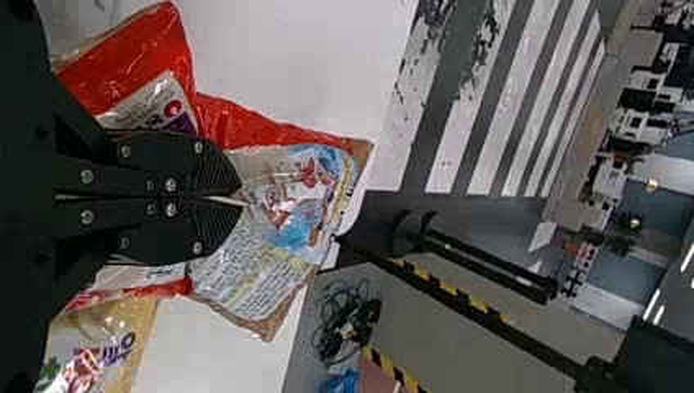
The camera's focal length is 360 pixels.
Query: Tell me the distance between the camera and point 432,213.
Result: 2.56m or so.
Query: Point 303,334 is it farther from camera than point 609,208?
Result: Nope
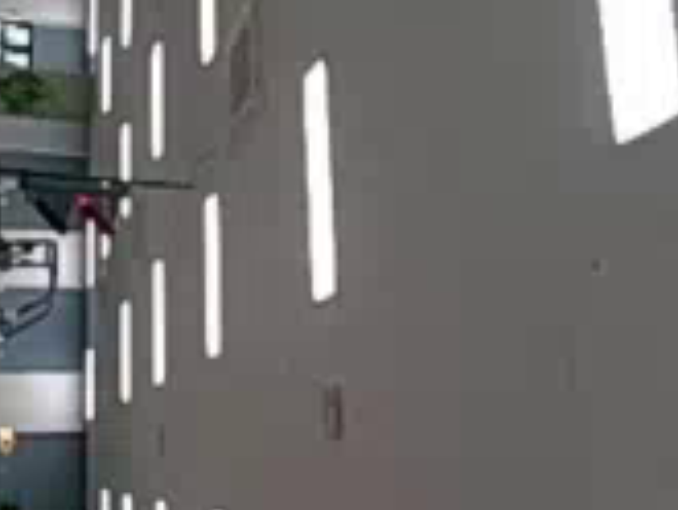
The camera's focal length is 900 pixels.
Query: Tell me the distance between the camera and point 162,34.
Result: 9.06m or so.
Query: Point 429,363 is it farther from camera than point 314,137?
Result: Nope
